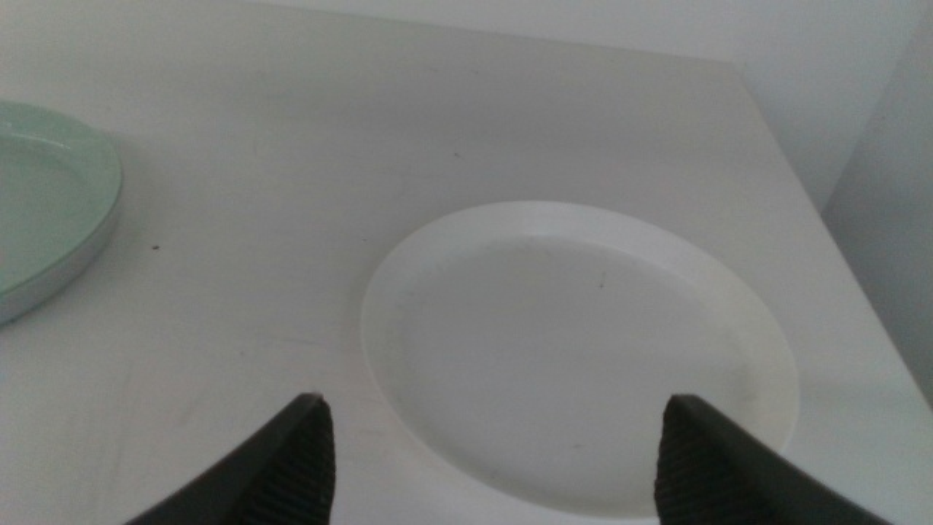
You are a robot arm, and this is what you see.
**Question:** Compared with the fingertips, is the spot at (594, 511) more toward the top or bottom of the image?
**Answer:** Bottom

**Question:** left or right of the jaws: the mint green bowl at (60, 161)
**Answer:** Left

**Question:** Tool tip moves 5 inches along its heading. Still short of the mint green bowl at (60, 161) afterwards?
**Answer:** Yes

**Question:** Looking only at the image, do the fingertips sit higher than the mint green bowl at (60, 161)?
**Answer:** No

